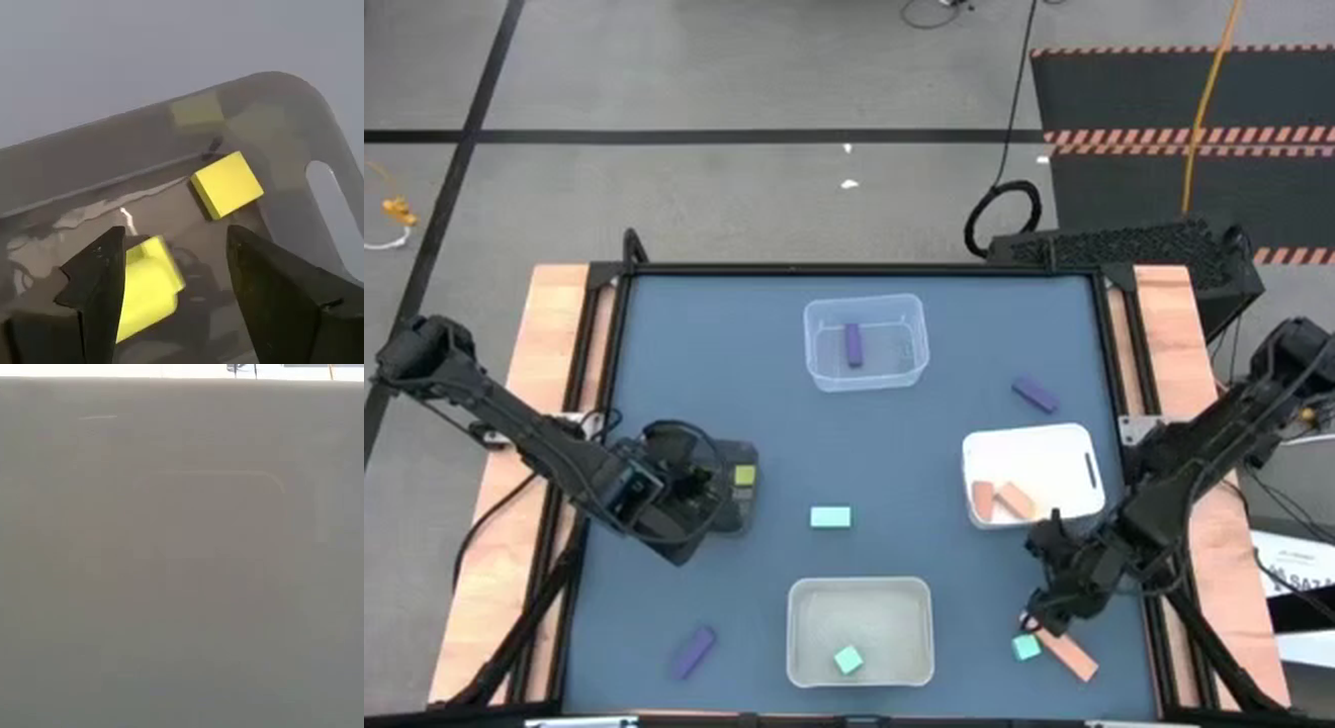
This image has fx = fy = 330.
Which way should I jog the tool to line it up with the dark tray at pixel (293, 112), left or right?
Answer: right
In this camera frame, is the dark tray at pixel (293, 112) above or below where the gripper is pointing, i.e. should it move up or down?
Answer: up
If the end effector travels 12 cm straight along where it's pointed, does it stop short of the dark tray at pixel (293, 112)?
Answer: nope
